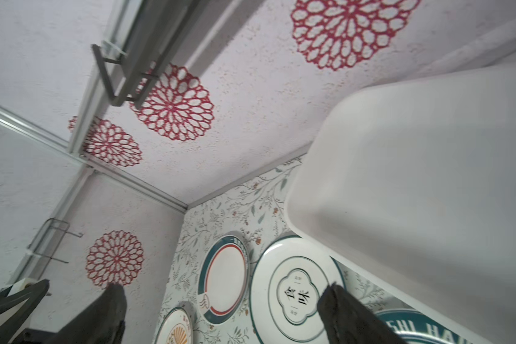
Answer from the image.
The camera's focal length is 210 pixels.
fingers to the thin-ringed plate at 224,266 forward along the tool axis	0.307 m
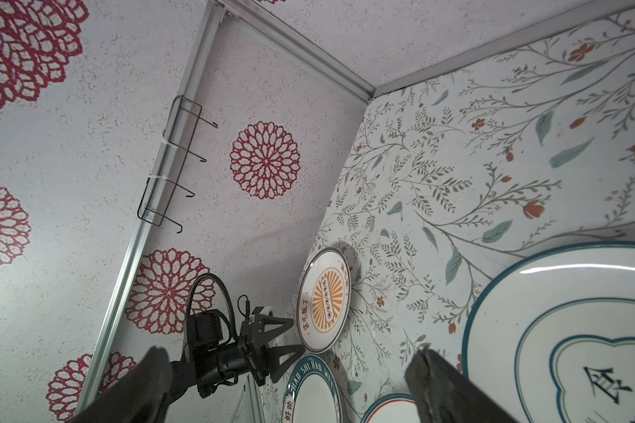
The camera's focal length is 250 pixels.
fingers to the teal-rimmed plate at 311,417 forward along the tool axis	0.180 m
